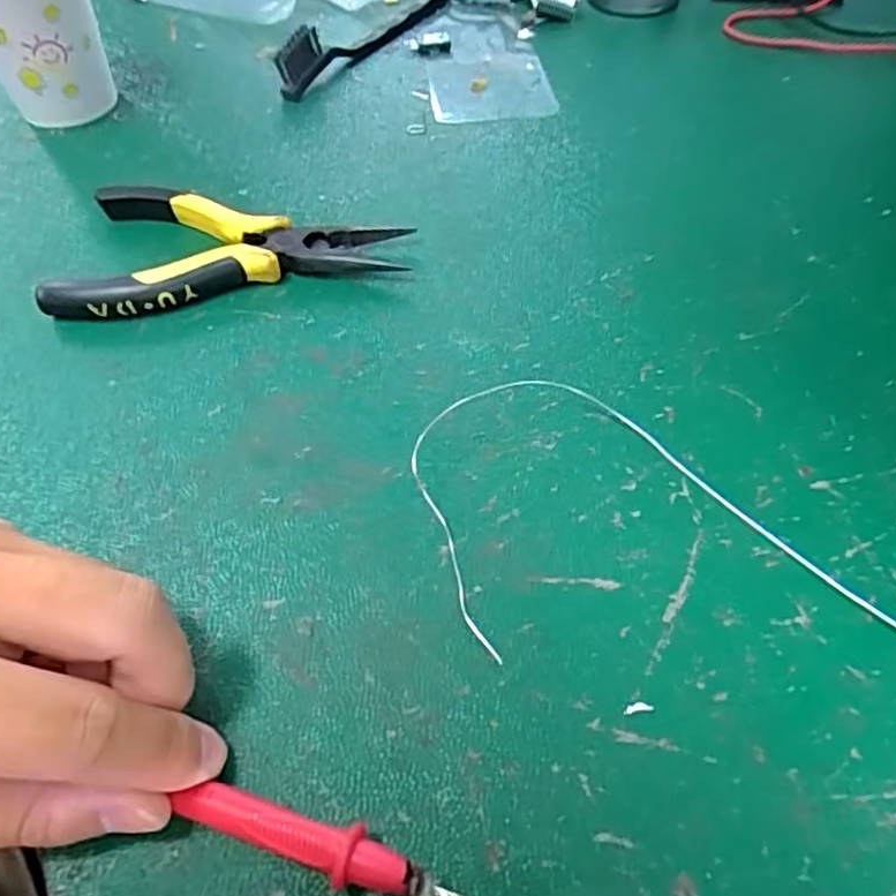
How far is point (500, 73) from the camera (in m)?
0.47
